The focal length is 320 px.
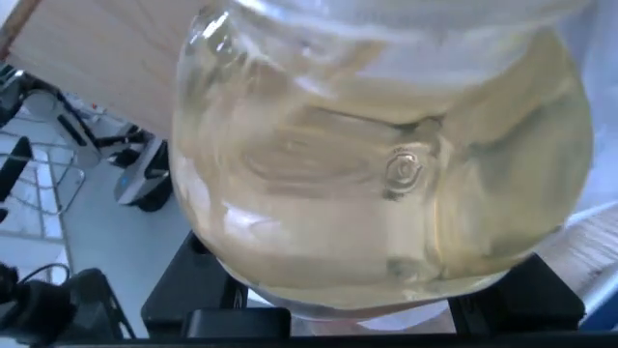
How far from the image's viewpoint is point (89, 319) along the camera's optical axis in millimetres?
467

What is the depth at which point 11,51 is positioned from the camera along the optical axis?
1.362ft

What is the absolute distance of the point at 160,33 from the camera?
1.607ft

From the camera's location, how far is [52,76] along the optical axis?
1.472 feet

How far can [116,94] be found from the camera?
0.501m

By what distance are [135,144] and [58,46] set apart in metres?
1.285

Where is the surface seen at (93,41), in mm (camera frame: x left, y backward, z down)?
(315, -451, -189)

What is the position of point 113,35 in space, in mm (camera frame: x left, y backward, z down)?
(291, -461, -201)

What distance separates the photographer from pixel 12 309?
0.413m

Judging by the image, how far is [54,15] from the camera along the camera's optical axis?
41.7cm

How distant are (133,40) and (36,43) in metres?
0.119

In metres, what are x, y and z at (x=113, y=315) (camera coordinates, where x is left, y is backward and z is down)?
(0.301, -0.476, 0.221)

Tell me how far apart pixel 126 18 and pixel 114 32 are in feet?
0.087

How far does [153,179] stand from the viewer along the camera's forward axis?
4.968 ft

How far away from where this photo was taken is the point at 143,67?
19.78 inches

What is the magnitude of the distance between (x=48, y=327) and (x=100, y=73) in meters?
0.378

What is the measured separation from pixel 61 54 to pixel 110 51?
61mm
